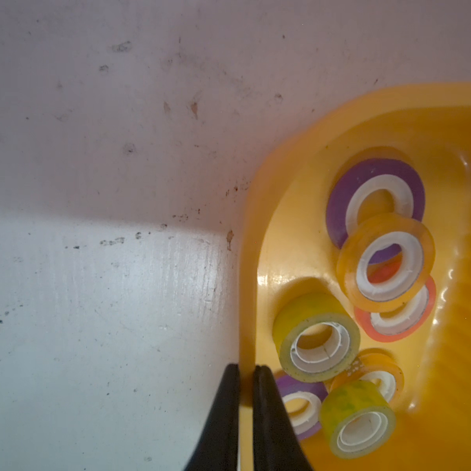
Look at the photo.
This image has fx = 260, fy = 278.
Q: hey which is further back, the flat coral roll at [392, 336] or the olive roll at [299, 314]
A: the flat coral roll
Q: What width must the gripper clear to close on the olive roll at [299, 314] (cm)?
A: around 4.7 centimeters
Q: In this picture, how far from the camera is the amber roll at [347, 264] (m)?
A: around 0.146 meters
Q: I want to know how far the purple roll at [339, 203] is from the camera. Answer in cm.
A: around 14.2 centimeters
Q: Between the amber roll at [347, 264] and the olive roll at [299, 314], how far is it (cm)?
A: around 3.8 centimeters
